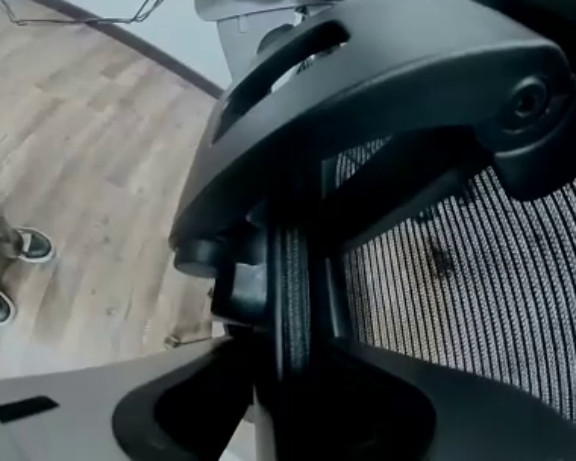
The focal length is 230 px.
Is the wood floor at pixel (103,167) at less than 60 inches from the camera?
yes
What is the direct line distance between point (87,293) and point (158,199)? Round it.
A straight line from point (87,293) to point (158,199) would be 20 inches long.
